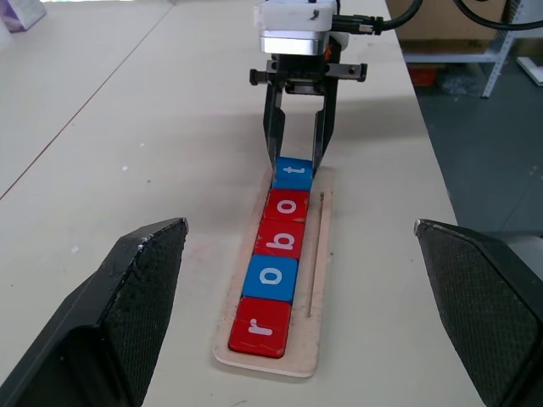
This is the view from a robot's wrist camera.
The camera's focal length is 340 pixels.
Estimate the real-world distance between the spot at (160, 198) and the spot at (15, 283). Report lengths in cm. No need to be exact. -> 11 cm.
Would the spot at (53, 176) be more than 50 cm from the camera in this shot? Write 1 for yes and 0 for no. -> 0
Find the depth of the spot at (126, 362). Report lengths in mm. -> 64 mm.
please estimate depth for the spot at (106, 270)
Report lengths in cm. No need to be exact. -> 7 cm.
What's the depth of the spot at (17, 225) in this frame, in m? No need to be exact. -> 0.25 m.
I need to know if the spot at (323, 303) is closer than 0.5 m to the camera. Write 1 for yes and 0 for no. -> 1
